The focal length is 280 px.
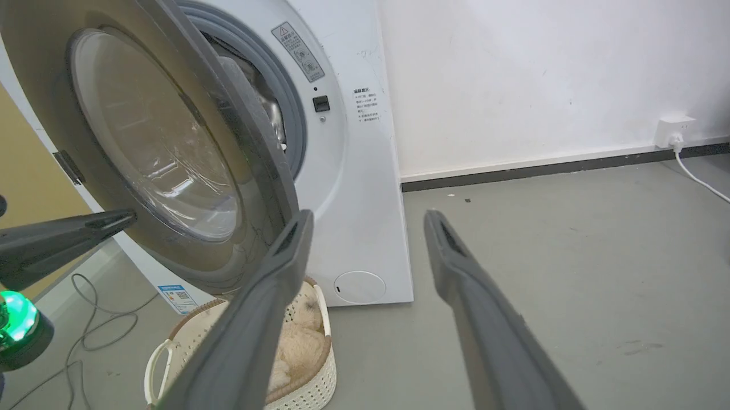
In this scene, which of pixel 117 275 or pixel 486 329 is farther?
pixel 117 275

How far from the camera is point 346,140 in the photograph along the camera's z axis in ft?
1.417

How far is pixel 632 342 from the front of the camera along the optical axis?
0.494m

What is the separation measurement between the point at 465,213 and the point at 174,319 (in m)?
0.913

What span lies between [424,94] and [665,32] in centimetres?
71.0

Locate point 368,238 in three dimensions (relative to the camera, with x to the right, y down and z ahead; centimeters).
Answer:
(0.9, 6.7, 53.1)

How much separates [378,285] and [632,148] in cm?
102.8

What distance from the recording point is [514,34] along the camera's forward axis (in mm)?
762

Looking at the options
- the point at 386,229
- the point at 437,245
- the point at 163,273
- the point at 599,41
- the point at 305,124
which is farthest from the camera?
the point at 599,41

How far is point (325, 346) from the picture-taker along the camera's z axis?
44.5 cm

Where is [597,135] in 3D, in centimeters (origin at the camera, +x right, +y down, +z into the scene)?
(78.8, -23.1, 90.7)

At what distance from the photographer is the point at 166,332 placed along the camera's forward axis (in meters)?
0.719

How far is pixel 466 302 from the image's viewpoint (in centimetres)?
7.3

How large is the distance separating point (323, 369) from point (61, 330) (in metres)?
0.931

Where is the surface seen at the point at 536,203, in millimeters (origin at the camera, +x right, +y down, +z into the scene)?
(554, -3, 883)

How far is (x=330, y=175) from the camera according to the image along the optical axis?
0.478 meters

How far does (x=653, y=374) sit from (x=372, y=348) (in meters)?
0.502

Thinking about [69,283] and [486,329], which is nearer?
[486,329]

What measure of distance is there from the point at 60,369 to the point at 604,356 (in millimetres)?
1257

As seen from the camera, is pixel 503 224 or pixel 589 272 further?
pixel 503 224

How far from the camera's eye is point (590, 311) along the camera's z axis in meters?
0.565

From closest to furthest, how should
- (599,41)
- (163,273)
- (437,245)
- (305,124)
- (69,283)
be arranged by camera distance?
(437,245) → (305,124) → (163,273) → (599,41) → (69,283)

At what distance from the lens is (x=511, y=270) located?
2.264 feet
